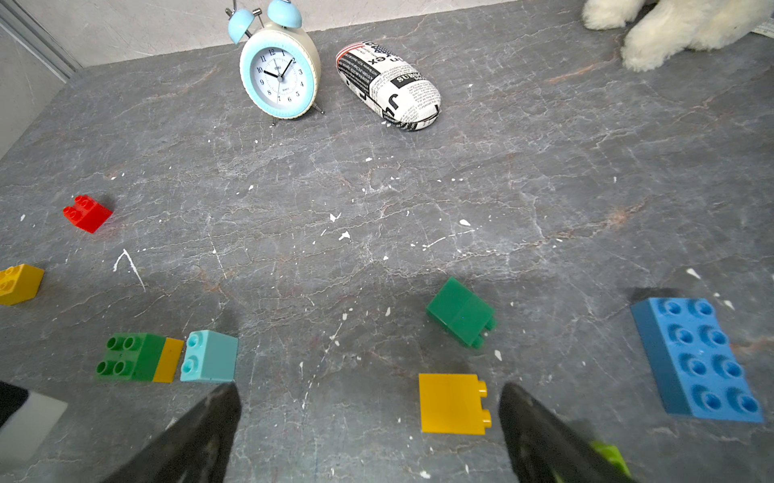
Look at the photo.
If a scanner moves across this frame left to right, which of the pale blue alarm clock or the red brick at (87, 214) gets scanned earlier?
the red brick
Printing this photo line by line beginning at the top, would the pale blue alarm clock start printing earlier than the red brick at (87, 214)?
yes
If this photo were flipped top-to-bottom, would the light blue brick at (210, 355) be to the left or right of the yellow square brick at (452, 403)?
left
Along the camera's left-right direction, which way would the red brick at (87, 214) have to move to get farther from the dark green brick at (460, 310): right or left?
left
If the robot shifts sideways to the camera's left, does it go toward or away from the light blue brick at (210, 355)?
toward
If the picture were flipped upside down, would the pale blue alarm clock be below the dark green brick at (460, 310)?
yes
